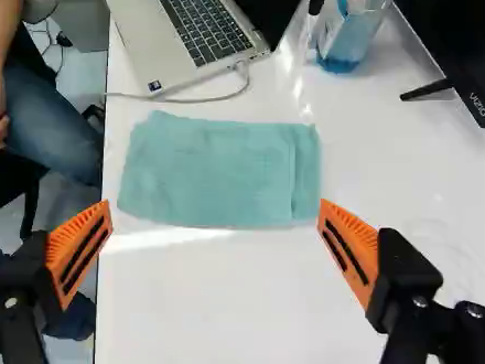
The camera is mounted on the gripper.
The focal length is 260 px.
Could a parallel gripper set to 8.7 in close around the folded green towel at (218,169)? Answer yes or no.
yes
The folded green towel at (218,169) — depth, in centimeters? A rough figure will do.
33 cm
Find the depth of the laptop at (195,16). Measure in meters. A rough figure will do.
0.47 m
